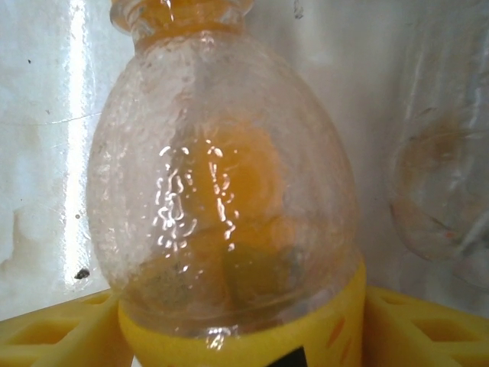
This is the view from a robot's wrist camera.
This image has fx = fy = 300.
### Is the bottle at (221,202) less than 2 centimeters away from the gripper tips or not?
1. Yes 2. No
2.

